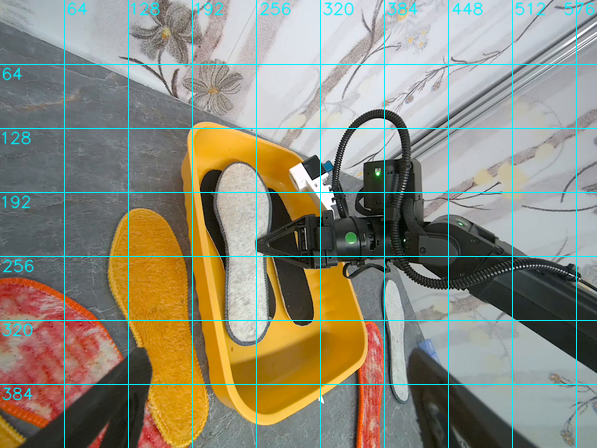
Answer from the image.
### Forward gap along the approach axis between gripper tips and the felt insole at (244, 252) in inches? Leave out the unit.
8.5

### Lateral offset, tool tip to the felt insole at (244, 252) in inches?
1.9 left

